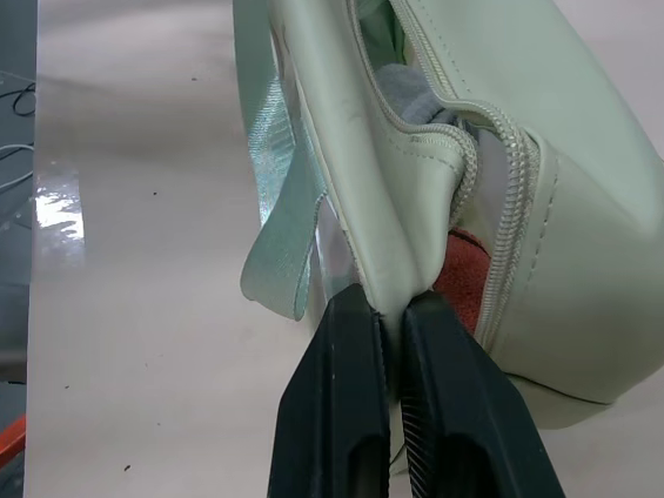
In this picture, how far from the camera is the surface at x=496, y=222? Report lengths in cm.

approximately 9.3 cm

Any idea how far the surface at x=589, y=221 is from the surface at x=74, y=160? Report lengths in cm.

approximately 30.8 cm

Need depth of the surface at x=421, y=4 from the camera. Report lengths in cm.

approximately 11.6 cm

